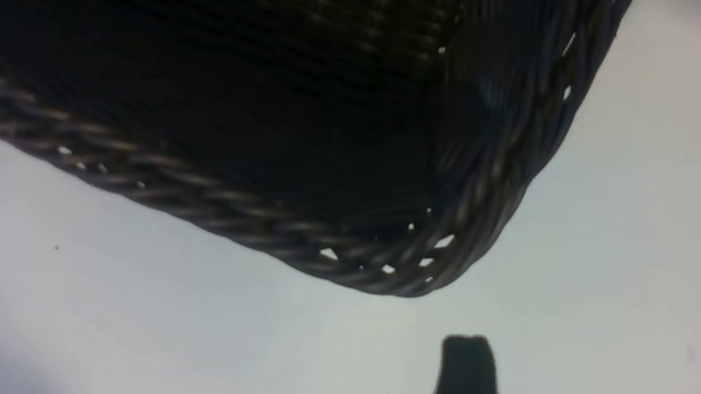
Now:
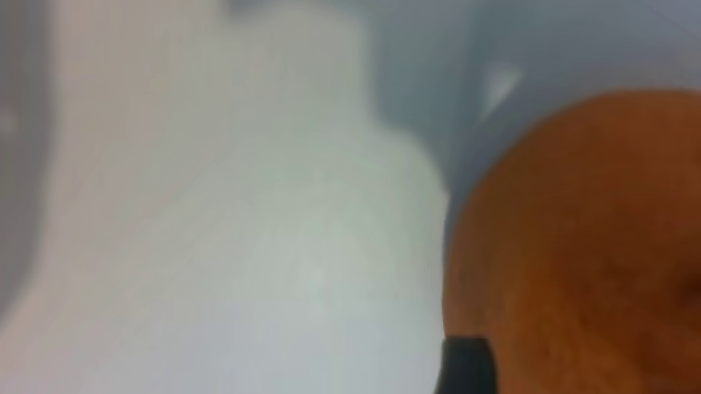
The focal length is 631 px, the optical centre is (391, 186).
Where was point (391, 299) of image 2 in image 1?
[656, 228]
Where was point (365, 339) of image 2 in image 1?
[628, 249]
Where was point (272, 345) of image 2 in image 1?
[563, 232]
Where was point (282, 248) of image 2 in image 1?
[595, 170]
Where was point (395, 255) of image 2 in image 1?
[670, 198]
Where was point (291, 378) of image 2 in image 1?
[567, 259]
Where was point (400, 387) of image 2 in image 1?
[638, 291]
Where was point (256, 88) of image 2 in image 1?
[620, 64]
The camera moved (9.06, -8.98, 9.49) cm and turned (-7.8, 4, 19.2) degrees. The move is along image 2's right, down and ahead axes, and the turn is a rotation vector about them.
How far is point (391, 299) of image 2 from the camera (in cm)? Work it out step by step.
In image 1: (656, 228)
Lens distortion: small
With the camera's turn undone = (656, 228) rotated by (7.8, -4, -19.2) degrees = (593, 63)
Disparity in y = 63 − 299 = -236 px
Pixels from centre = 63 − 186 = -123 px
Depth = (focal length × move down − pixels from centre × move ahead) / disparity = (631 × (-8.98) − (-123) × 9.49) / (-236) = (-5666.38 − (-1167.27)) / (-236) = -4499.11 / (-236) = 19.1 cm
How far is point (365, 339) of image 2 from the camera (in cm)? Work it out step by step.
In image 1: (628, 249)
Lens distortion: small
With the camera's turn undone = (628, 249) rotated by (7.8, -4, -19.2) degrees = (574, 91)
Disparity in y = 91 − 339 = -248 px
Pixels from centre = 91 − 186 = -95 px
Depth = (focal length × move down − pixels from centre × move ahead) / disparity = (631 × (-8.98) − (-95) × 9.49) / (-248) = (-5666.38 − (-901.55)) / (-248) = -4764.83 / (-248) = 19.2 cm
